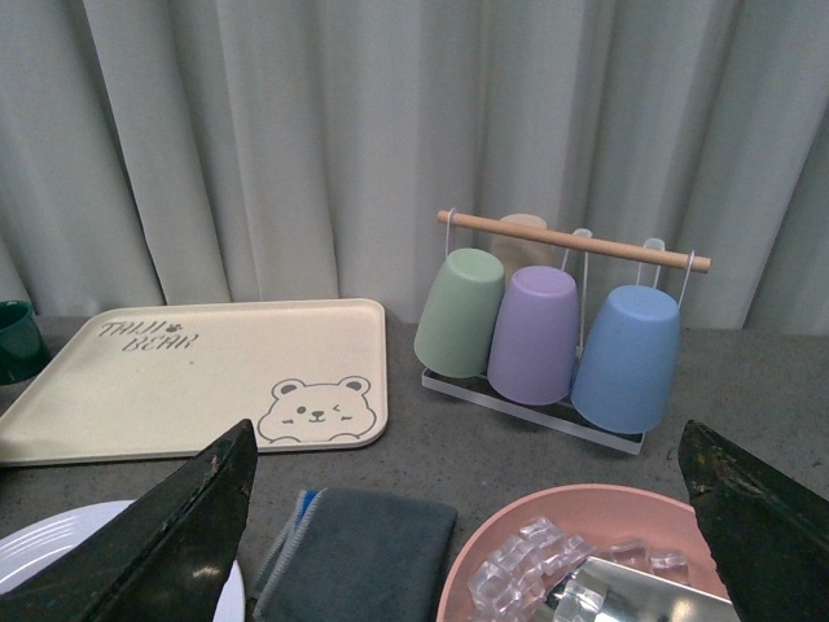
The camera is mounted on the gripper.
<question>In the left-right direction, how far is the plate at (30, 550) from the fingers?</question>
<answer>28 centimetres to the left</answer>
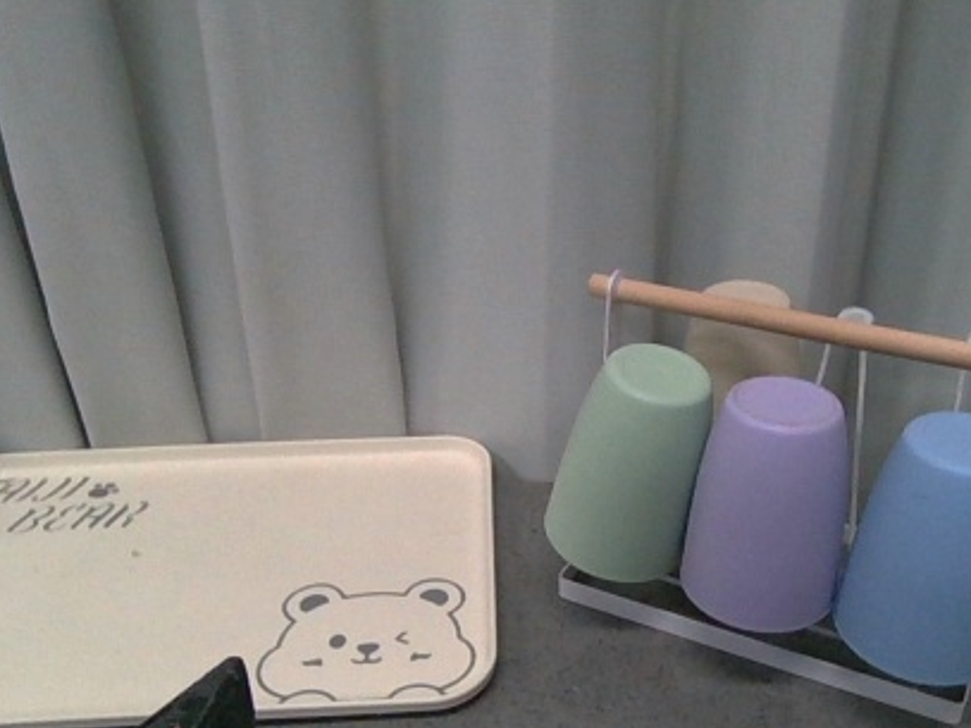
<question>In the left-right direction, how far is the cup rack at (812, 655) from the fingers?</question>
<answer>13 centimetres to the right</answer>
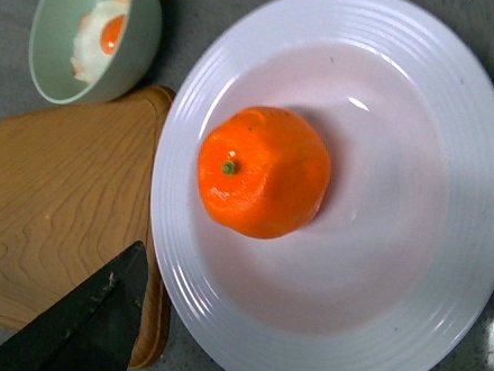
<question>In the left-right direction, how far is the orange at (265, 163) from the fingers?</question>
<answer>2 centimetres to the left</answer>
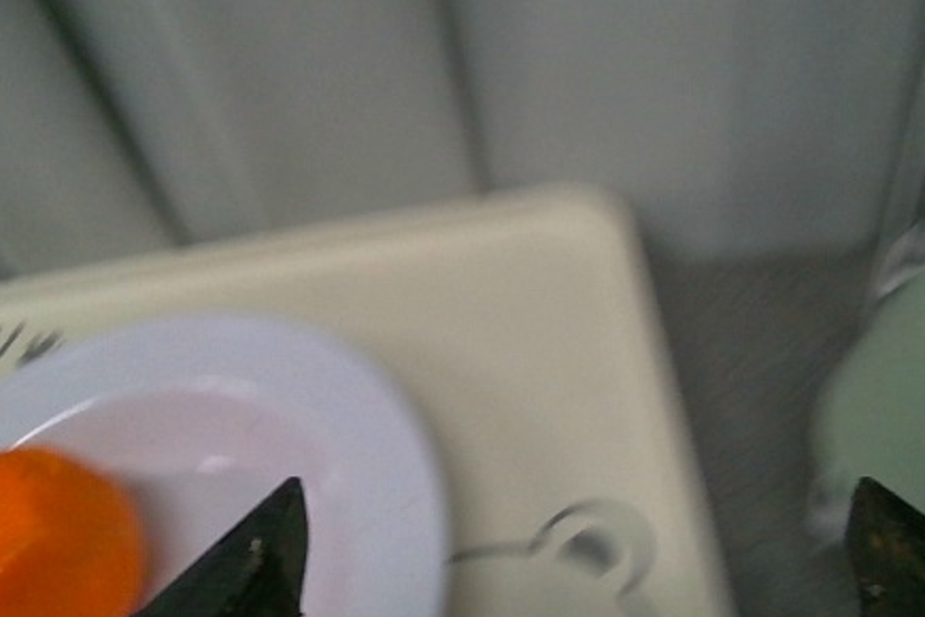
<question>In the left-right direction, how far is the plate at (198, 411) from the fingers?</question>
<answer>12 centimetres to the left</answer>
